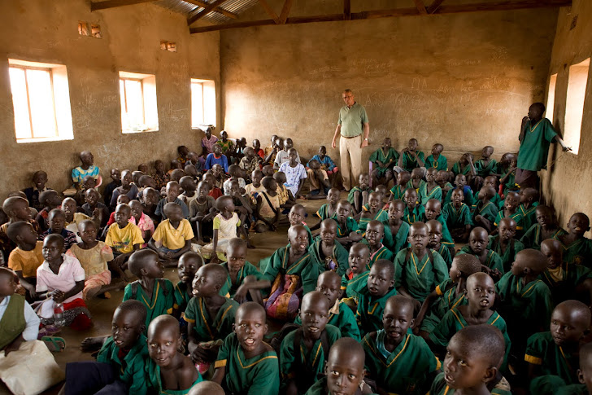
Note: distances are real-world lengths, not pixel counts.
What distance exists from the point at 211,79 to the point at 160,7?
84.3 inches

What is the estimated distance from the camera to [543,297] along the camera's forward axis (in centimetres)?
290

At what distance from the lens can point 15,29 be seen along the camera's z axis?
226 inches

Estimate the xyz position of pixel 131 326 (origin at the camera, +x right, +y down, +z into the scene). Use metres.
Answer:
(-0.92, 0.72, 2.33)

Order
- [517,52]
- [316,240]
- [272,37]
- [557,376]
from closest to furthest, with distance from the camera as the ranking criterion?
[557,376]
[316,240]
[517,52]
[272,37]

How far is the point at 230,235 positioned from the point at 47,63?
412cm

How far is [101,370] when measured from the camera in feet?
7.84

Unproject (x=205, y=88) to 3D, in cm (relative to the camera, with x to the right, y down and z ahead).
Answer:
(-224, -269, 1034)

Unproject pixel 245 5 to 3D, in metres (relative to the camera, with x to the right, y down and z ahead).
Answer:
(-1.13, -4.34, 9.46)

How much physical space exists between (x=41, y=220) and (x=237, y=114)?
21.0ft

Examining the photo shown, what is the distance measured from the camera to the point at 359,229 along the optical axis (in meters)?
4.78

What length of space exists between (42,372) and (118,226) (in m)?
1.97

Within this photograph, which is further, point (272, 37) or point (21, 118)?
point (272, 37)

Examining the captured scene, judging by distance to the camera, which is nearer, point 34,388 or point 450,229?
point 34,388

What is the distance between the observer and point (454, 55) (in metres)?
8.31

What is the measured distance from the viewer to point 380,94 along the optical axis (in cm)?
898

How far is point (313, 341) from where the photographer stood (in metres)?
2.40

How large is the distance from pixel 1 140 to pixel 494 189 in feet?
22.2

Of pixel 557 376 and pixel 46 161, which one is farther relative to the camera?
pixel 46 161

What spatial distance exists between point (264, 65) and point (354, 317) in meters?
8.06

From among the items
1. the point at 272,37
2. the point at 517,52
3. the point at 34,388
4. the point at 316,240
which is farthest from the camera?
the point at 272,37

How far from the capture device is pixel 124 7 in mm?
7438

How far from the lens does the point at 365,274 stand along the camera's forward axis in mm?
3238
